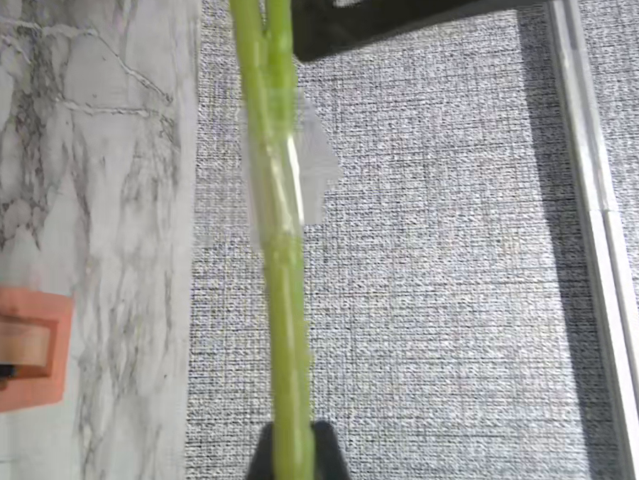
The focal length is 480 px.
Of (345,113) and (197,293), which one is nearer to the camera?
(197,293)

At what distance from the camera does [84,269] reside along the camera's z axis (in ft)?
1.09

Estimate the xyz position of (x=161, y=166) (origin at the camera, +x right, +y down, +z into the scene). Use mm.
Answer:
(-160, -71, 468)

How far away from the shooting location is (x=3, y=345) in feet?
0.57

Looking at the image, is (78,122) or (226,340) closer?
(78,122)

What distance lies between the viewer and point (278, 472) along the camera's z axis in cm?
7.5

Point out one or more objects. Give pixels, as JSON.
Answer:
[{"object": "tape", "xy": [299, 163]}, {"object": "stems", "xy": [285, 323]}]

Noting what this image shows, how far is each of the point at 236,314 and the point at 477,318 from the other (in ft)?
0.90

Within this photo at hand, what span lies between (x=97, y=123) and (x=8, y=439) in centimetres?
20.1

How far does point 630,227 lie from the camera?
530mm

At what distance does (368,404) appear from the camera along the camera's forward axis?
542mm

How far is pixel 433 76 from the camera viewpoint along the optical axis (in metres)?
0.61

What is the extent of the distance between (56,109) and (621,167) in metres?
0.56

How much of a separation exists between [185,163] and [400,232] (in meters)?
0.26

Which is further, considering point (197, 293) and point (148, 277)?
point (197, 293)

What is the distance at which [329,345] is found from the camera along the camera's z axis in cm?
55.7

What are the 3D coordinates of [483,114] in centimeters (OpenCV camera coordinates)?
(20.6, -15.1, 60.0)

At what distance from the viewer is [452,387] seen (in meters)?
0.54
